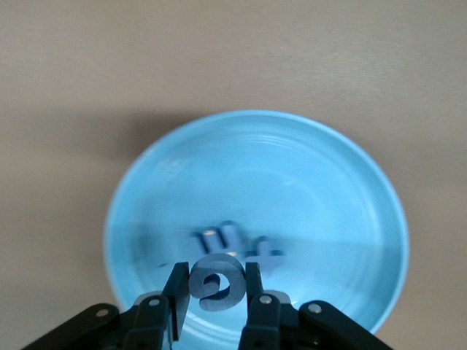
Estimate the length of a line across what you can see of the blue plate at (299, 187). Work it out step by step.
Physical span ≈ 18.4 cm
Edge pixels: (111, 201), (406, 229)
Span in the image = √((406 − 111)² + (229 − 201)²) = 296 px
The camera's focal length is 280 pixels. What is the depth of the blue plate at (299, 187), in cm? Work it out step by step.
Depth = focal length × physical span ÷ span in the image = 280 × 18.4 ÷ 296 = 17.4 cm
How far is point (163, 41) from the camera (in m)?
0.180
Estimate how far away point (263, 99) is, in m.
0.184
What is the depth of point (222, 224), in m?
0.203
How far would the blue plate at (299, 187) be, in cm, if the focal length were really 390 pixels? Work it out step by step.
Depth = focal length × physical span ÷ span in the image = 390 × 18.4 ÷ 296 = 24.2 cm
